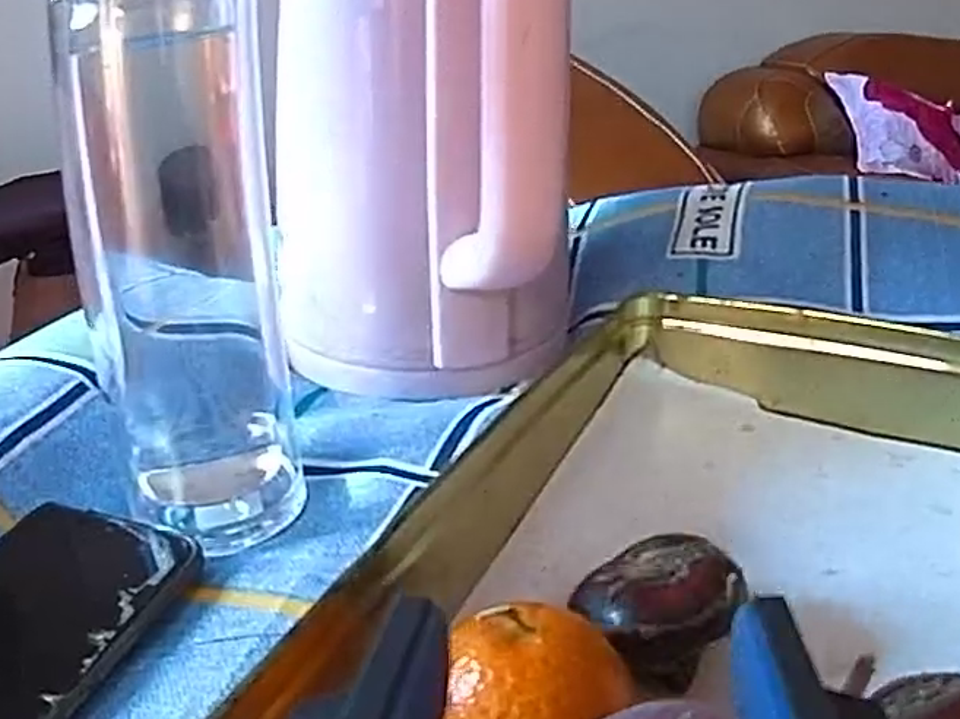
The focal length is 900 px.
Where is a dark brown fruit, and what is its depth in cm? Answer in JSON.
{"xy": [659, 591], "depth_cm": 20.7}
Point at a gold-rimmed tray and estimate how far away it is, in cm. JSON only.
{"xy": [908, 350], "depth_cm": 31.1}
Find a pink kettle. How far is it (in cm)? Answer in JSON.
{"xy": [425, 130], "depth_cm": 32.6}
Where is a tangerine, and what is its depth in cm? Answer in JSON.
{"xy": [528, 700], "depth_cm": 16.4}
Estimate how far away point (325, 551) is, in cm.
27.3
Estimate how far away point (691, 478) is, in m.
0.297
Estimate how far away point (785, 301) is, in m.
0.412
